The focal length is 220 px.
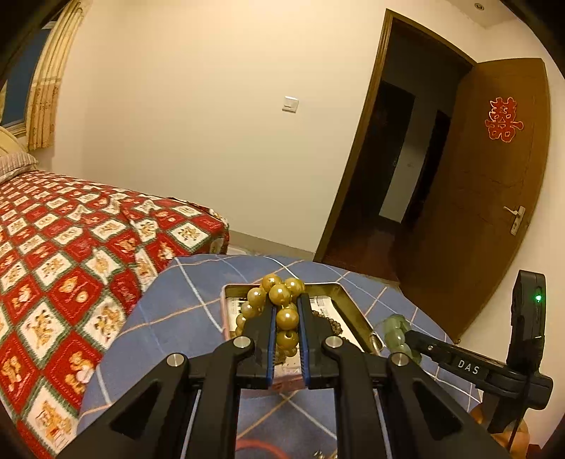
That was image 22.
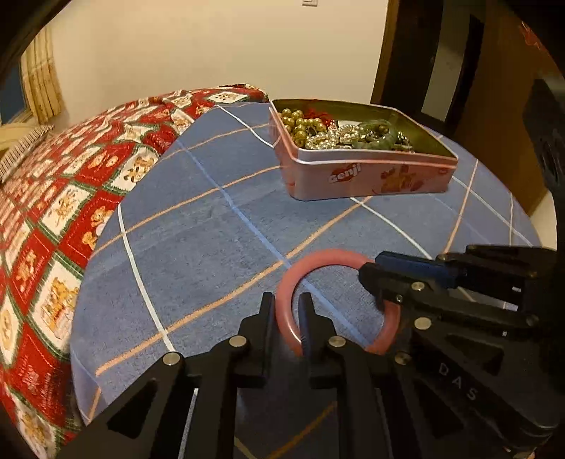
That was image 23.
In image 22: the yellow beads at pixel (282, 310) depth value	10 cm.
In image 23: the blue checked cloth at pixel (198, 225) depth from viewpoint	16 cm.
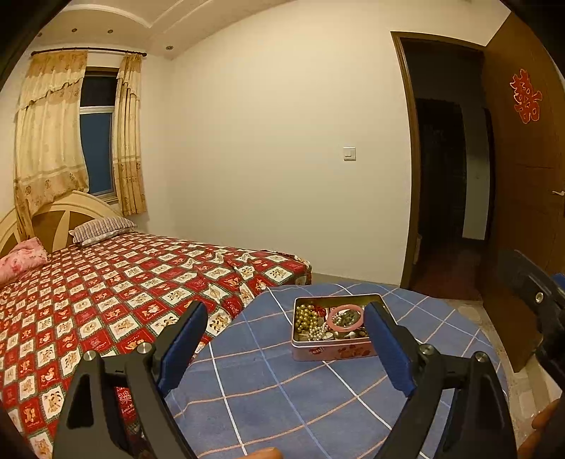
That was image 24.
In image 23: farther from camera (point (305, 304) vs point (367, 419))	Point (305, 304).
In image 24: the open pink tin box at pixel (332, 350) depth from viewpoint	34 cm.
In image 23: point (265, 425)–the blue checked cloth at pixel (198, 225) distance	14 cm.
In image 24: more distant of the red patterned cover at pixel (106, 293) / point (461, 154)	Point (461, 154).
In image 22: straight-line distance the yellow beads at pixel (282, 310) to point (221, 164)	143 cm.
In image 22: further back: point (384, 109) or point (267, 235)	Point (384, 109).
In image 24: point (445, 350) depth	30 cm.
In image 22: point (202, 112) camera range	119 cm.
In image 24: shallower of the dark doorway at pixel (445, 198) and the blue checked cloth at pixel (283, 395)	The blue checked cloth.
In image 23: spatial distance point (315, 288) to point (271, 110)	20 cm.
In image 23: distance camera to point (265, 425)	8 cm.
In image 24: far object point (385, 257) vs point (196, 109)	Point (196, 109).
